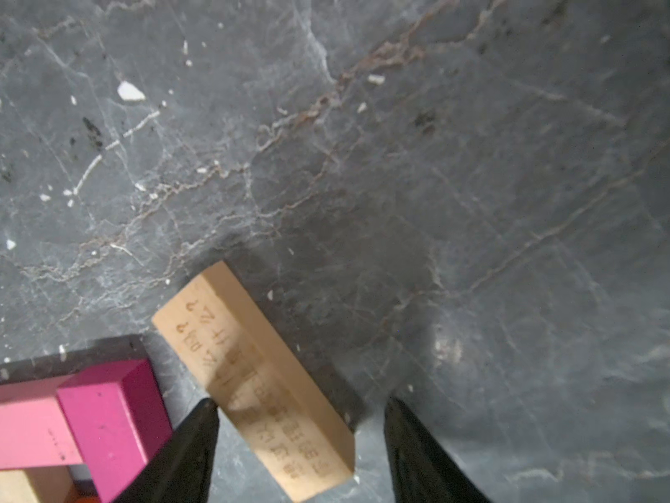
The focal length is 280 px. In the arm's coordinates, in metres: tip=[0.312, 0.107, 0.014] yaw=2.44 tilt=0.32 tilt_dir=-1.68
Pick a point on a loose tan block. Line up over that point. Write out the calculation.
Loose tan block: pixel (256, 369)
Where the gripper would land: (306, 412)
Offset right in the image: about -0.014 m
Offset up in the image: about 0.018 m
Image right, in the arm's axes = (cos(yaw), sin(yaw)) = (cos(2.44), sin(2.44)) = (-0.764, 0.645)
Image up, in the arm's axes = (-sin(yaw), cos(yaw)) = (-0.645, -0.764)
Move = offset right * image right + offset up * image up = -0.014 * (-0.764, 0.645) + 0.018 * (-0.645, -0.764) = (-0.001, -0.023) m
Goal = tip + move = (0.312, 0.107) + (-0.001, -0.023) = (0.311, 0.084) m
Length of the move = sqrt((-0.001)^2 + (-0.023)^2) = 0.023 m
Already lined up (within 0.02 m)? 0.023 >= 0.02, so no
